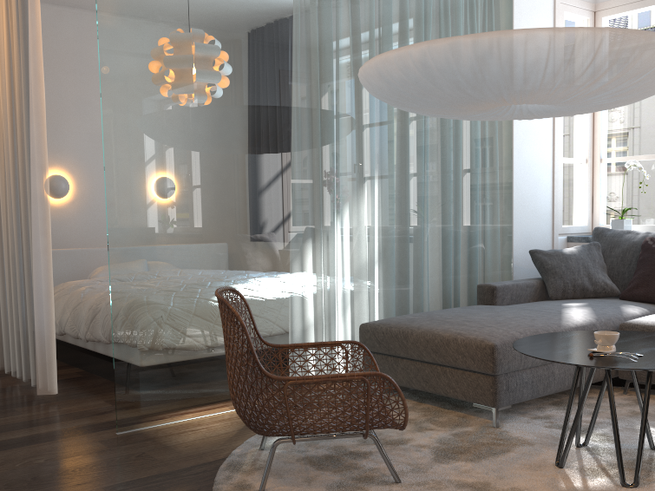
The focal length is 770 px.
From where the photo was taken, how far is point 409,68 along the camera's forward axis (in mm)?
3069

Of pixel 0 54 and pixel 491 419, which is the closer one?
pixel 491 419

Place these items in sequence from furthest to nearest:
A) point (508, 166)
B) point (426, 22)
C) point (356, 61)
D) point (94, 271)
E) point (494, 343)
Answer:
1. point (94, 271)
2. point (508, 166)
3. point (426, 22)
4. point (356, 61)
5. point (494, 343)

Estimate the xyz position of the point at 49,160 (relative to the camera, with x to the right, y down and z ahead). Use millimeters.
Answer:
(-2341, -709, 6625)

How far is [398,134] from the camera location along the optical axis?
4598 millimetres

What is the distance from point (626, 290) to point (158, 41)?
10.0 feet

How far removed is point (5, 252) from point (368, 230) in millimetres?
2179

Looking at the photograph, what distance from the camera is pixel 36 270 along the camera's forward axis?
4158 mm

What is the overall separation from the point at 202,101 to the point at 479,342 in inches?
69.4

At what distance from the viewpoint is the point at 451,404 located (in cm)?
392

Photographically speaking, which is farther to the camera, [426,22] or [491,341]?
[426,22]

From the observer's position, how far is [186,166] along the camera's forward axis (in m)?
3.75

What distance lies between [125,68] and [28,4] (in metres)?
1.11

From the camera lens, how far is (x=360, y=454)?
313 centimetres

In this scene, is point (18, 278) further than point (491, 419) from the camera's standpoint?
Yes

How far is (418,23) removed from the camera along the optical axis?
468cm

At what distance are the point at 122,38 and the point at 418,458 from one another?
226 cm

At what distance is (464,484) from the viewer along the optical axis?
2728 mm

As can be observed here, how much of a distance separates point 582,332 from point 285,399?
4.57 ft

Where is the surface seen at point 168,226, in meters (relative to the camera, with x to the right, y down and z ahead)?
(-0.76, -0.09, 3.70)

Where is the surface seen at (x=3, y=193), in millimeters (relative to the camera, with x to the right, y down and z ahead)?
(-1930, -309, 4670)

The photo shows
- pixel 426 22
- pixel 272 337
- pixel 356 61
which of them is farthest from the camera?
pixel 426 22

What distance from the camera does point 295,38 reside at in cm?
413
